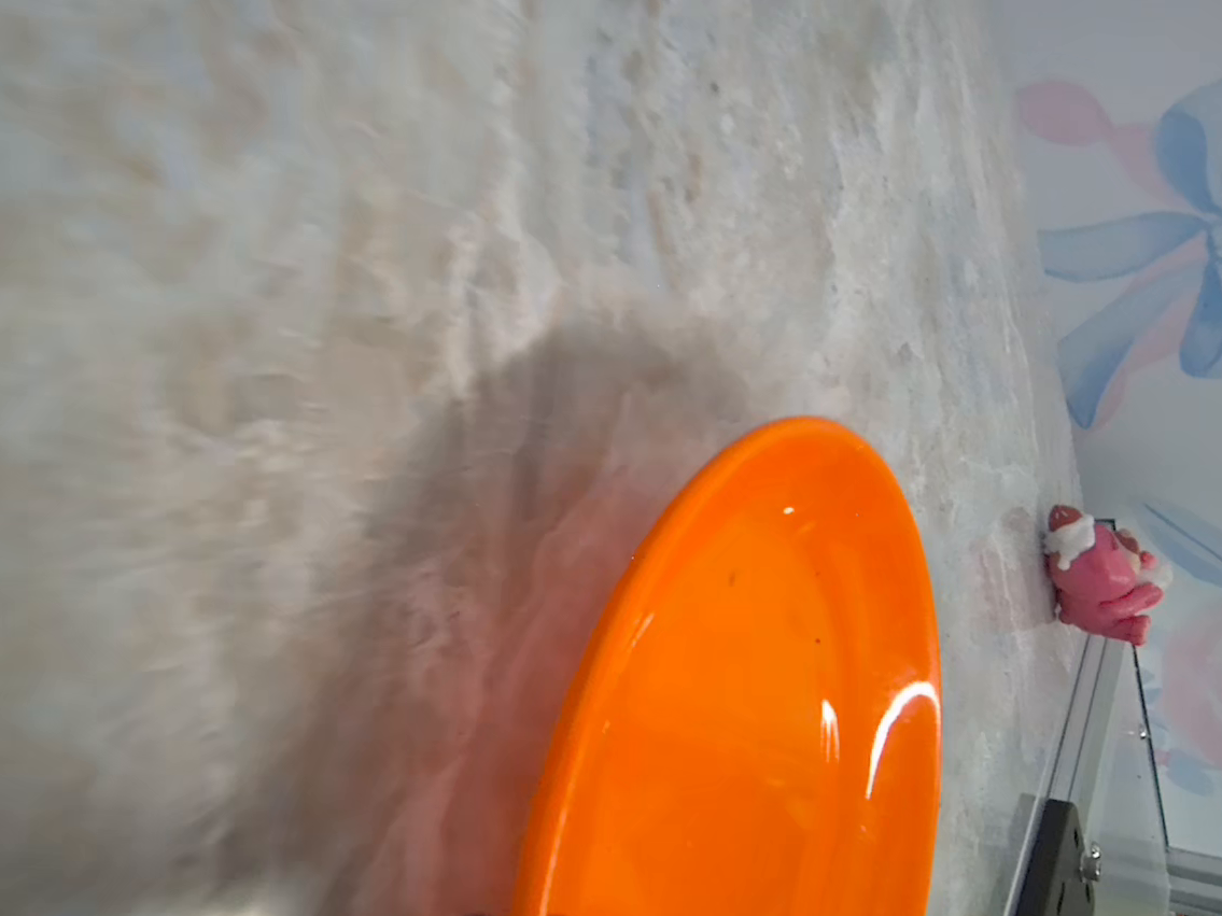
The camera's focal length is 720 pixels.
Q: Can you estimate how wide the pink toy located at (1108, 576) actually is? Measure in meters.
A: Around 0.055 meters, I'd say.
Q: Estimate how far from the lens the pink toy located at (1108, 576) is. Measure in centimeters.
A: About 33.2 centimeters.
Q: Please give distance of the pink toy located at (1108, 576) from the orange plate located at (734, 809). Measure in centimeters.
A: Looks like 29.4 centimeters.
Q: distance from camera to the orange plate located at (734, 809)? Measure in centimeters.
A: Depth: 14.7 centimeters.
